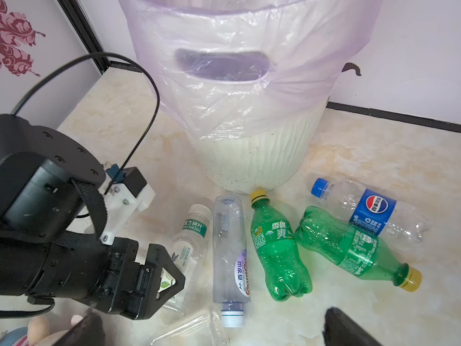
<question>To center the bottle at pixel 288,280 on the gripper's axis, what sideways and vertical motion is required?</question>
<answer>Right by 10.4 cm, down by 14.8 cm.</answer>
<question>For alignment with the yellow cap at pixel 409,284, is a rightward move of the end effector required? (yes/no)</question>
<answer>Yes.</answer>
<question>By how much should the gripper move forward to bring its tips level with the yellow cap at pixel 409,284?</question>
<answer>15.0 cm.</answer>
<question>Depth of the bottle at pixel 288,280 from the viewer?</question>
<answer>30.4 cm.</answer>
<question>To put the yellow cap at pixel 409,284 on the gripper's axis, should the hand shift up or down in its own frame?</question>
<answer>Down.</answer>
